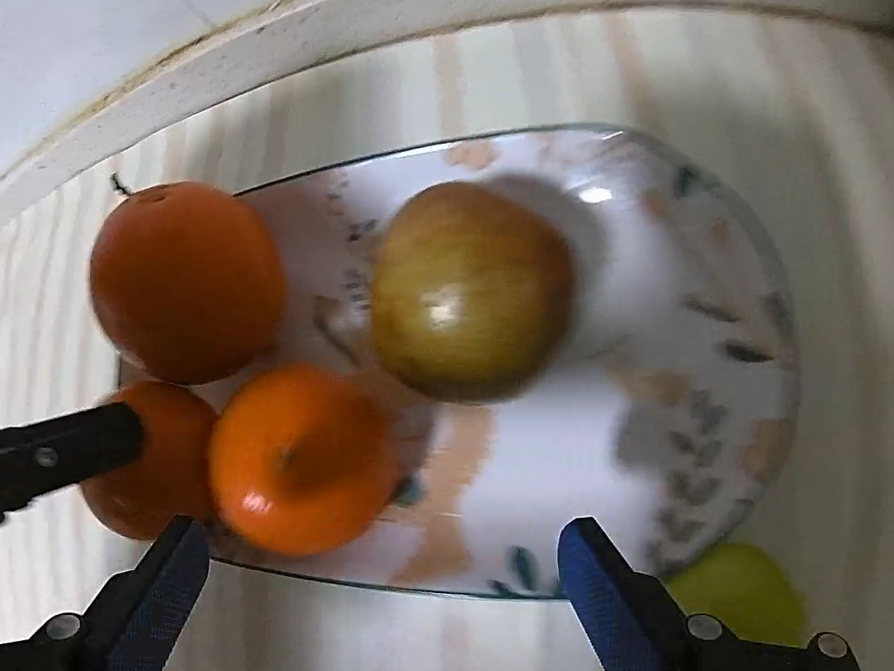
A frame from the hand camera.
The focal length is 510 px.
Prompt: From this photo, how wide is the yellow-brown apple seen at <471, 291> in millimetres?
Response: 58 mm

Prompt: Range to the floral plate seen at <710, 356> in millimetres?
Response: 144 mm

